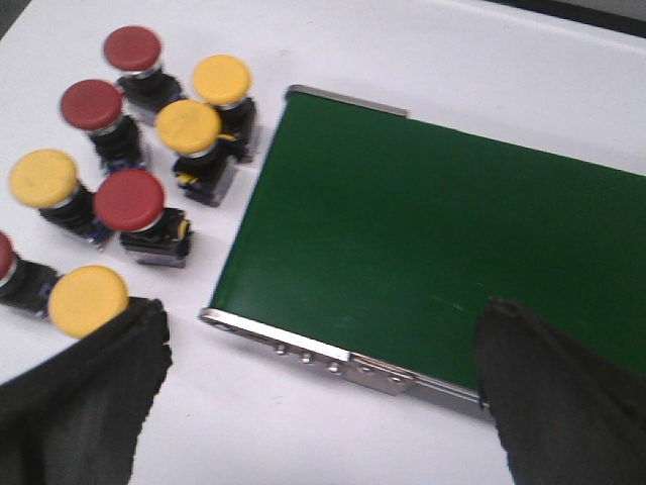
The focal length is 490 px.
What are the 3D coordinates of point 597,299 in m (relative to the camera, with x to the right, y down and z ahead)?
(0.142, 0.041, 0.260)

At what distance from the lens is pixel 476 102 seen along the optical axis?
39.9cm

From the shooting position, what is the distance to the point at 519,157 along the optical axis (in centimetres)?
29.7

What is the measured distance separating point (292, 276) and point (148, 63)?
0.172m

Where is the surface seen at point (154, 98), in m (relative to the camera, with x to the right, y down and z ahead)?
(-0.119, -0.085, 0.350)

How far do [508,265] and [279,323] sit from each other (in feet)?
0.414

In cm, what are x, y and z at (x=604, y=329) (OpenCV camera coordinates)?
(14.2, 5.6, 25.4)

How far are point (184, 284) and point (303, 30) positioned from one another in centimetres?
24.1

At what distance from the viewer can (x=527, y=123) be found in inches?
15.37

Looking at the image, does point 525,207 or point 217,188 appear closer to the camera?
point 525,207

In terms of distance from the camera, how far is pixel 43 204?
0.277 metres

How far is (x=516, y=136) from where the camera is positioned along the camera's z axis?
15.15 inches

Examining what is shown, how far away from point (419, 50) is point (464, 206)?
195 millimetres

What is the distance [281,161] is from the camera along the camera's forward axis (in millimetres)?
293

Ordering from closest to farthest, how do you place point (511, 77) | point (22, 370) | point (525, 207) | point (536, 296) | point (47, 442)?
point (47, 442)
point (536, 296)
point (525, 207)
point (22, 370)
point (511, 77)

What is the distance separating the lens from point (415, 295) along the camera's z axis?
259mm

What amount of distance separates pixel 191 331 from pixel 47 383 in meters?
0.253

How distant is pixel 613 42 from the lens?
0.432 m

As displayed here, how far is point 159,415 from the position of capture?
0.295 metres

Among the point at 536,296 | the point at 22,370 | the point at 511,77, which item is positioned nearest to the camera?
the point at 536,296

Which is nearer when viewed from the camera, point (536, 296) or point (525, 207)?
point (536, 296)

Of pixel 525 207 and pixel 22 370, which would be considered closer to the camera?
pixel 525 207

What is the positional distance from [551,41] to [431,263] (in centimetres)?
27.7
